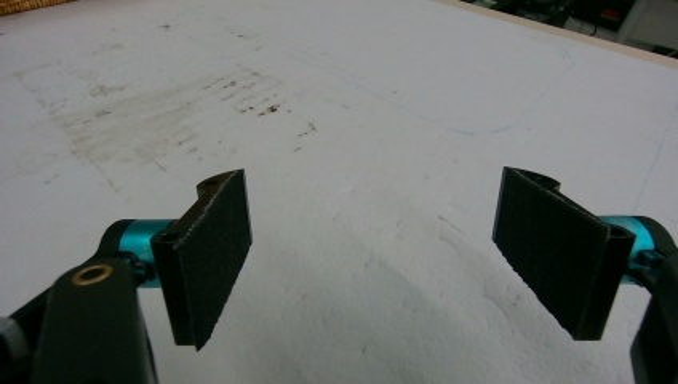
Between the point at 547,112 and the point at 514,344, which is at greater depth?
The point at 547,112
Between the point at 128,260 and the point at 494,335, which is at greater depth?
The point at 494,335
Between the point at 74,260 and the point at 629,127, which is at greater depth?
The point at 629,127
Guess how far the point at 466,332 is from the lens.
12.1cm
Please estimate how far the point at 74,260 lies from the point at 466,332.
15.3cm
